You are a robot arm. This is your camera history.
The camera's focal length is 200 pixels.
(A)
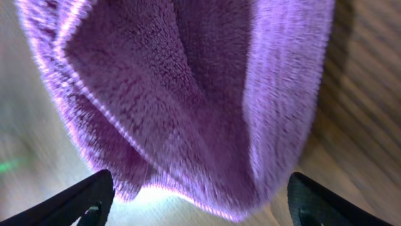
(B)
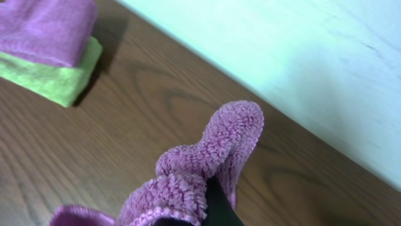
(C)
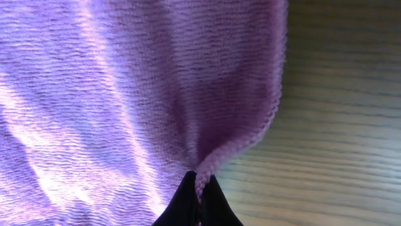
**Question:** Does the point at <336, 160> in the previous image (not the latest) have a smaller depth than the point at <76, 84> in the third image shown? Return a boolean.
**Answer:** False

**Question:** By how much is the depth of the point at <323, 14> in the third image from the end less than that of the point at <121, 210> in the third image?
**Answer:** 32 mm

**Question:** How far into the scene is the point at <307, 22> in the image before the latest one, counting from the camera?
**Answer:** Approximately 255 mm

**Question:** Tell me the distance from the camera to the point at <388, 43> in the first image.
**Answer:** Approximately 100 mm

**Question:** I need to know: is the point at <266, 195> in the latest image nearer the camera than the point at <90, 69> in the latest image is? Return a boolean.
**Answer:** False

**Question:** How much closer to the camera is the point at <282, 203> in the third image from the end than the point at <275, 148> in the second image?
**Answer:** 196 mm

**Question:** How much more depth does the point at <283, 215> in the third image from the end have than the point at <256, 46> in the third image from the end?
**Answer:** Approximately 22 mm

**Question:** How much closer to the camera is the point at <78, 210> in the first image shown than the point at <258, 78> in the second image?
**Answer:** 292 mm

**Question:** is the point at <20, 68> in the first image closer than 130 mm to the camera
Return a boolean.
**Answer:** False

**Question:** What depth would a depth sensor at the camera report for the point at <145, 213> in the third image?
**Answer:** Approximately 129 mm

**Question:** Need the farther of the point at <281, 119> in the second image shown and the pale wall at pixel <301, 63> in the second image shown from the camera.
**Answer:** The point at <281, 119> in the second image shown

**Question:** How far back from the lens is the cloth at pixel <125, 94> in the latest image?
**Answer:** Approximately 94 mm

